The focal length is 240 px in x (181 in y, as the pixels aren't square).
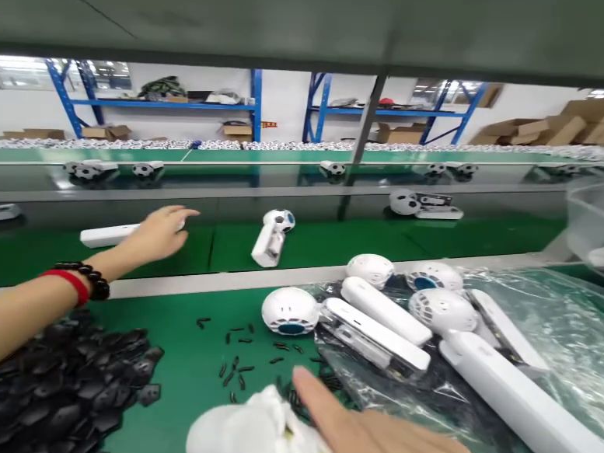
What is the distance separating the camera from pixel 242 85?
248.0 centimetres

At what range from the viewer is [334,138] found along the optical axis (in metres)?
3.165

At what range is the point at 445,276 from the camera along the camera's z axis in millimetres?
359

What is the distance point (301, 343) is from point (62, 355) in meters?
0.251

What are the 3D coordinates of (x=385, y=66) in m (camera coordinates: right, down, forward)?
(0.308, -0.785, 0.866)

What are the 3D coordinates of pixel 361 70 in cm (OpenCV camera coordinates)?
(22.5, -77.7, 87.2)

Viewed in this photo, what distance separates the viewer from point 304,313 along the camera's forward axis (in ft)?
0.893

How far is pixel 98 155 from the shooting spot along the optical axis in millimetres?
3264

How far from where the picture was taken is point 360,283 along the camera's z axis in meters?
0.332

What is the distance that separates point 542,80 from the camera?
3.249ft

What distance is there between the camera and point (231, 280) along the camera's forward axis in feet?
1.202

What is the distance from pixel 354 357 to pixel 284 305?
0.105 metres

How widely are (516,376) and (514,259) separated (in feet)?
1.110

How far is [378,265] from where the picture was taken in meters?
0.355

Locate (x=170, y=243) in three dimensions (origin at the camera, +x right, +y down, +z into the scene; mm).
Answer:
(-185, 31, 320)
